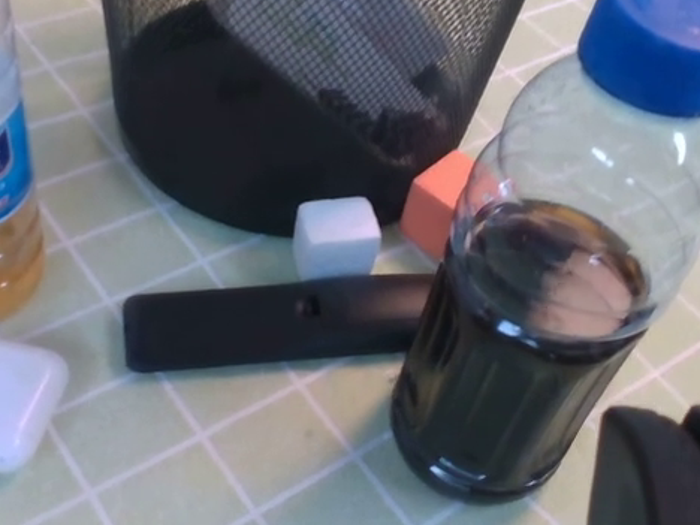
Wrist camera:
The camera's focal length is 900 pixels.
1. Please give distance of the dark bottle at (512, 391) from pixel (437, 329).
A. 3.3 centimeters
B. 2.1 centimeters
A
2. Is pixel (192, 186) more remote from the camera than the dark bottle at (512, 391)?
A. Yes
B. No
A
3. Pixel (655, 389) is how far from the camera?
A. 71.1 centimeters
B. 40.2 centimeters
B
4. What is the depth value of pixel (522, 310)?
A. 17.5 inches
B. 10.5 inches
B
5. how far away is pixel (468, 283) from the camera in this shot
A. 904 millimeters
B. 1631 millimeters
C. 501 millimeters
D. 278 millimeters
D
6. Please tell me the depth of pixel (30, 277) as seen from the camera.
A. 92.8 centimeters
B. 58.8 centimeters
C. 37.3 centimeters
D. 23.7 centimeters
C
